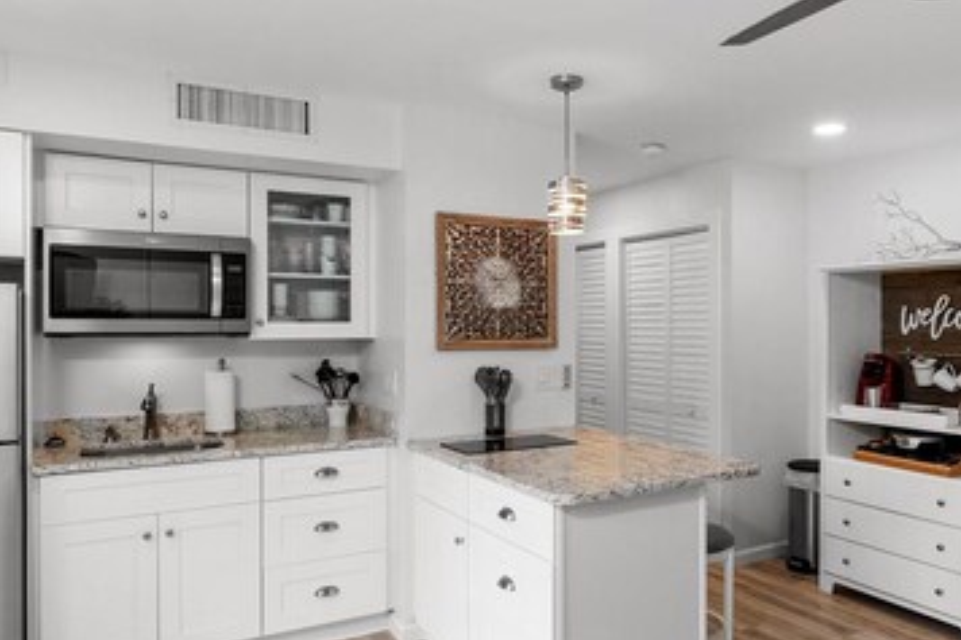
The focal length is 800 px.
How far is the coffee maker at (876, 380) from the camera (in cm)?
435.5
